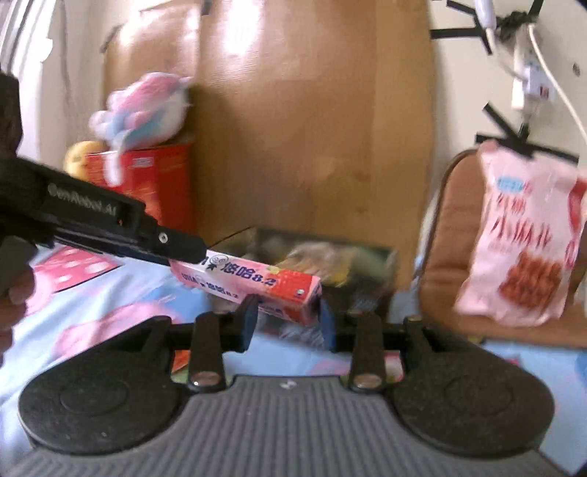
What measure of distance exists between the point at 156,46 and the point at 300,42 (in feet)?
1.07

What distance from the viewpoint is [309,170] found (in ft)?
1.36

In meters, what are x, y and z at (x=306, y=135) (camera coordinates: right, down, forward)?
(0.031, -0.153, 0.395)

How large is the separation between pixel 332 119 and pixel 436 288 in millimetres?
302

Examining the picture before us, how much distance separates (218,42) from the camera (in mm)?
387

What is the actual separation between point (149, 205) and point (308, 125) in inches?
11.35

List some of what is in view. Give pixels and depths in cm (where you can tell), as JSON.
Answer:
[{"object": "candy box", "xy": [257, 279], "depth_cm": 14.7}, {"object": "dark box", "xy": [367, 253], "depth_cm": 33.4}, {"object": "pink snack bag", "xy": [525, 239]}]

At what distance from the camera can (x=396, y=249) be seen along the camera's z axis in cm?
42.0

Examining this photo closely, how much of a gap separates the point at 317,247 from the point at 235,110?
0.878 ft

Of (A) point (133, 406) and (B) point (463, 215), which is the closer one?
(A) point (133, 406)

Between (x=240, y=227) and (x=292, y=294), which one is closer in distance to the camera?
(x=292, y=294)

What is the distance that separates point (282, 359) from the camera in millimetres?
247

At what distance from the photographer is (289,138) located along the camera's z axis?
0.41m

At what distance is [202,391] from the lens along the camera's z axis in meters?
0.05

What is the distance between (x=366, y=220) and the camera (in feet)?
1.37

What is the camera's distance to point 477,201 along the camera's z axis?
0.33 meters

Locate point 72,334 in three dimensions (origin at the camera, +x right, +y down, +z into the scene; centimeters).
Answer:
(-25.1, 11.7, 23.2)
